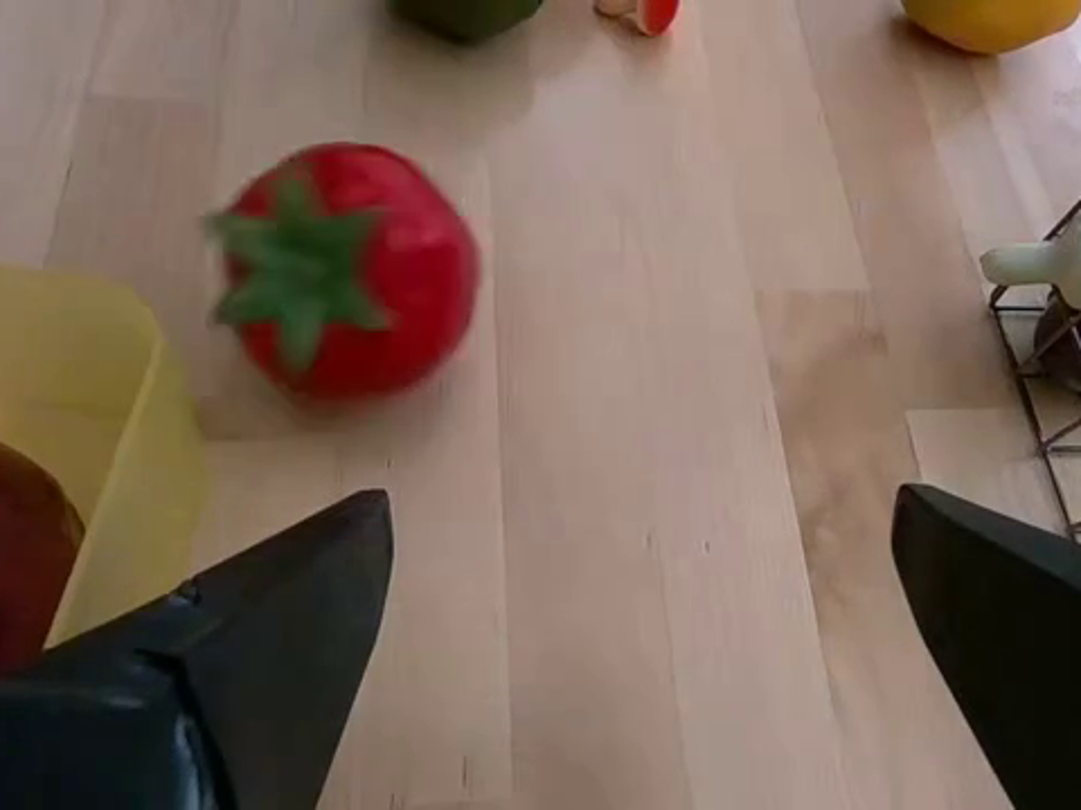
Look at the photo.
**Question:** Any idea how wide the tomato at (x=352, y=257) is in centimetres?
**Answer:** about 6.7cm

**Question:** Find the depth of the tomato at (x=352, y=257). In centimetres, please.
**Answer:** about 18.3cm

